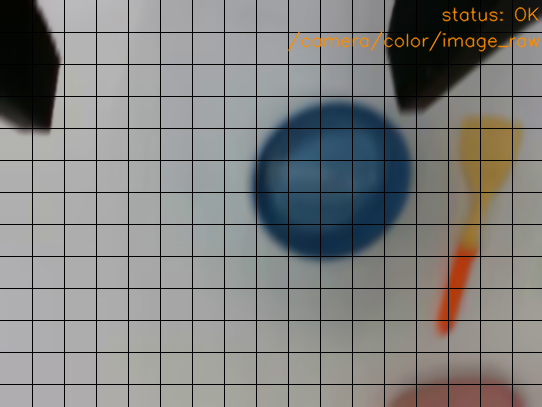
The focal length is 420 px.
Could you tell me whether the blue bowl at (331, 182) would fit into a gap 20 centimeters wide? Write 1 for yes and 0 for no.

1

